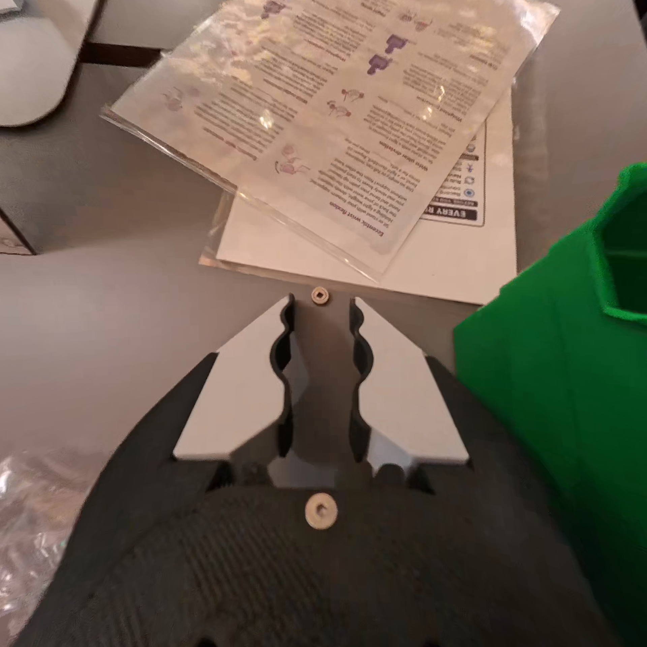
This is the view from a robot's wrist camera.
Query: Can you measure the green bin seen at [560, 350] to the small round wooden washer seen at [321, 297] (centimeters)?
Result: 10.7 centimeters
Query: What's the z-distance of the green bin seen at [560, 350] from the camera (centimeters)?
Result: Roughly 7.5 centimeters from the viewpoint.
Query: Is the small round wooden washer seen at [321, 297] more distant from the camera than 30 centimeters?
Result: No
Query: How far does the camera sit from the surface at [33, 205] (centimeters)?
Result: Roughly 16.6 centimeters from the viewpoint.
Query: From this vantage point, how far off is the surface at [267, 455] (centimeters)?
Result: 7.1 centimeters or so.
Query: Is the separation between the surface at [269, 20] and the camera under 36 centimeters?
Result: Yes
